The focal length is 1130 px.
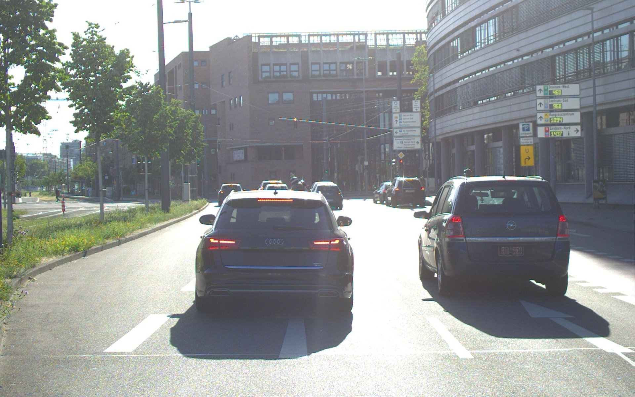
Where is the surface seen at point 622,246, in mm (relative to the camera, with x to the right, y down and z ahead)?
(7174, 1204, 26457)

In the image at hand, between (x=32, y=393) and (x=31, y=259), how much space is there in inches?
448

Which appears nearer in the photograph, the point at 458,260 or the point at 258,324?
the point at 258,324

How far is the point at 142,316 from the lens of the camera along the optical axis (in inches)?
519

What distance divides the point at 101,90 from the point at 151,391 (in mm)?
25469

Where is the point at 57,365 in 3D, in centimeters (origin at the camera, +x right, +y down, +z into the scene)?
(-217, 143, 952)

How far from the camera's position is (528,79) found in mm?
60260

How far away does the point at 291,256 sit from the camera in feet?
39.8

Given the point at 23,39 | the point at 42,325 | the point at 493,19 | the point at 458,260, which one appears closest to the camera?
the point at 42,325

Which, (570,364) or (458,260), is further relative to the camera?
(458,260)

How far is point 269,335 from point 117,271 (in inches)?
352

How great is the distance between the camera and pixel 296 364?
31.8 ft

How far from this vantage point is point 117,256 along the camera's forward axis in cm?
2346

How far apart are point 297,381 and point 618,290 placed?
8.69m

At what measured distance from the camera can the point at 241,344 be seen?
11.0 meters

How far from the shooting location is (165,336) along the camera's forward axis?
37.6 feet

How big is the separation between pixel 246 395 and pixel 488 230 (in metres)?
6.75

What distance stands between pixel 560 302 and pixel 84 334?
6520mm

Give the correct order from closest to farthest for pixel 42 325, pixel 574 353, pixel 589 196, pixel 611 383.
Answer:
pixel 611 383 → pixel 574 353 → pixel 42 325 → pixel 589 196

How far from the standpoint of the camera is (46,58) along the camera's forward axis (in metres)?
22.4

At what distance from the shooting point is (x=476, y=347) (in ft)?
35.3

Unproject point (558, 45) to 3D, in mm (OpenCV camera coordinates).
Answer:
(11980, -7278, 55900)
